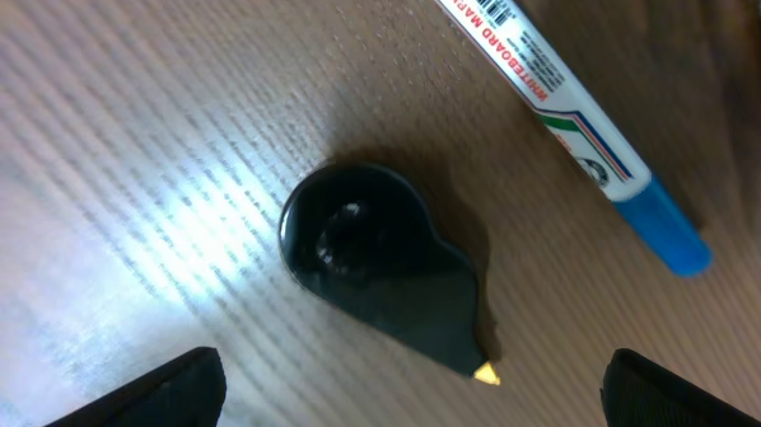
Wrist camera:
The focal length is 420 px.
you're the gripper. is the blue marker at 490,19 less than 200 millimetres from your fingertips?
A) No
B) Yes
B
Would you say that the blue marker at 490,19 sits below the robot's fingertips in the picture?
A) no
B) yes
A
